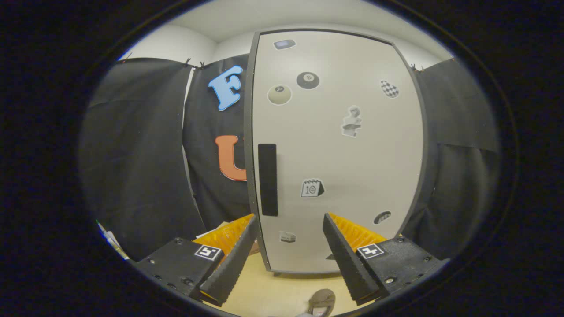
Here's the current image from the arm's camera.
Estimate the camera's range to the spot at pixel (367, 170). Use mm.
approx. 239 mm
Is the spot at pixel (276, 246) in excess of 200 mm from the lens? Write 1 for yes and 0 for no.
1
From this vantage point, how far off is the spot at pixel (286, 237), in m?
approx. 0.287 m
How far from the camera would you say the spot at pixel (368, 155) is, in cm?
approx. 23.5 cm
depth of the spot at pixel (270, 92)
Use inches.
approx. 9.8 in
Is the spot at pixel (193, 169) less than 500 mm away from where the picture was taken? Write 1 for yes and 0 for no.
0
